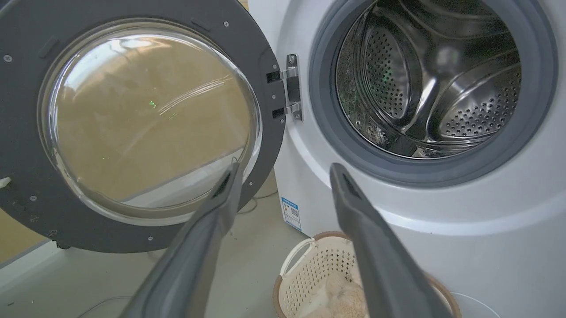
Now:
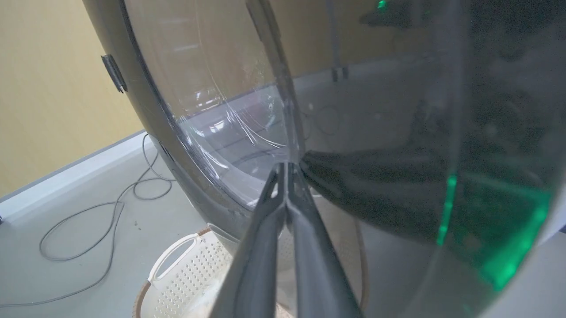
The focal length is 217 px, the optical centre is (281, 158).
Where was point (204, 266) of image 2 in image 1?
[313, 273]
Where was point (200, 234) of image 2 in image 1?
[316, 239]
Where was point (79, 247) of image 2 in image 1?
hidden
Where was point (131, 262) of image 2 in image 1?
[233, 266]
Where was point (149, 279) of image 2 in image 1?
[281, 274]
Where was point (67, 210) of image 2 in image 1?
hidden
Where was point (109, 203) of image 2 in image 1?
hidden
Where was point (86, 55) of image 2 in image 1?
hidden
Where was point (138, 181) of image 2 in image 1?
hidden
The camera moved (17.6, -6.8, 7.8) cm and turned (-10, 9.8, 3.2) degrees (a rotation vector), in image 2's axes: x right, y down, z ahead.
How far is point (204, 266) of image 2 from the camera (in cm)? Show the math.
Match in image 1: (313, 273)
Lens distortion: small
Corrected for the turn = (313, 273) rotated by (10, -9.8, -3.2) degrees = (279, 226)
Disparity in x = 279 - 204 = 75 px
Pixels from centre = 279 - 281 = -2 px
Depth = (focal length * move right - pixels from centre * move ahead) / disparity = (217 * 17.6 - (-2) * 7.8) / 75 = (3819.2 - (-15.6)) / 75 = 3834.8 / 75 = 51.1 cm
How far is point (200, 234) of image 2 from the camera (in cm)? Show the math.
Match in image 1: (316, 239)
Lens distortion: small
Corrected for the turn = (316, 239) rotated by (10, -9.8, -3.2) degrees = (281, 196)
Disparity in x = 281 - 200 = 81 px
Pixels from centre = 281 - 281 = 0 px
Depth = (focal length * move right - pixels from centre * move ahead) / disparity = (217 * 17.6 - 0 * 7.8) / 81 = (3819.2 - 0) / 81 = 3819.2 / 81 = 47.2 cm
